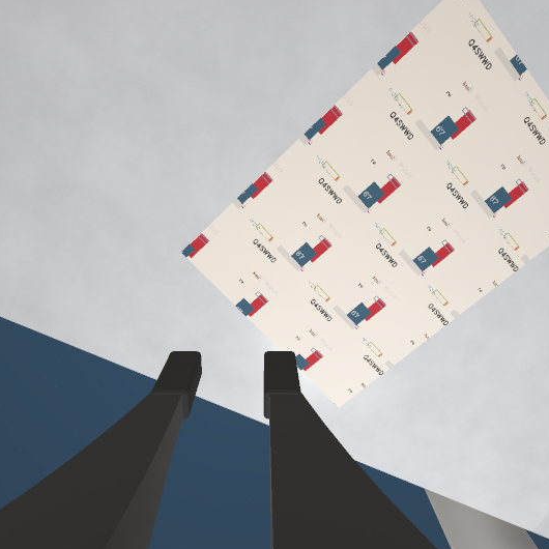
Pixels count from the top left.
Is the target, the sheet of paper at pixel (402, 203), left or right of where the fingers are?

right

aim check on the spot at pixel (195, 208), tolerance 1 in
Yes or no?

no

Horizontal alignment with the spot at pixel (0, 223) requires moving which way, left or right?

left

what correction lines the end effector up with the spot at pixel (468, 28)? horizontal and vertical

right by 6.4 in, up by 6.1 in

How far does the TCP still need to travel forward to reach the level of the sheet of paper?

9.2 in

